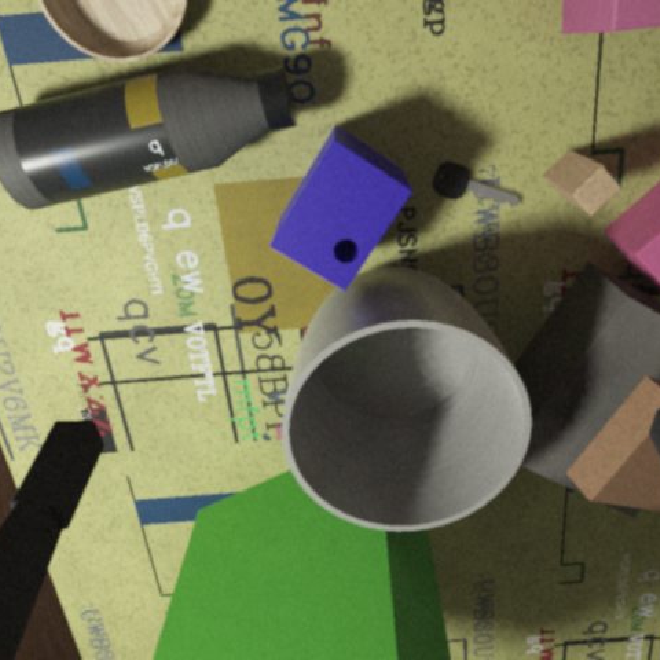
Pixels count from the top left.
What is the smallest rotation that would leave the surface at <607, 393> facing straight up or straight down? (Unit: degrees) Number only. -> 0
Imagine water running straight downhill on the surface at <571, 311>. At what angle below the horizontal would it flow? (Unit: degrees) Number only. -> 90
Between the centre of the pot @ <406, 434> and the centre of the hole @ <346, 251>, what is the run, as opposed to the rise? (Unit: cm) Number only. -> 8.9
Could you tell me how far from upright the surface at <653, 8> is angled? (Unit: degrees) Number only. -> 90
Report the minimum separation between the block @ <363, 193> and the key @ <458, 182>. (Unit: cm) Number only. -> 2.0
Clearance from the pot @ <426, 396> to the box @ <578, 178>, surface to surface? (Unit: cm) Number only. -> 7.8
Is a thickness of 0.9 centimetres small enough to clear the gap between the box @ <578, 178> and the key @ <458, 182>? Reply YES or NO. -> YES.
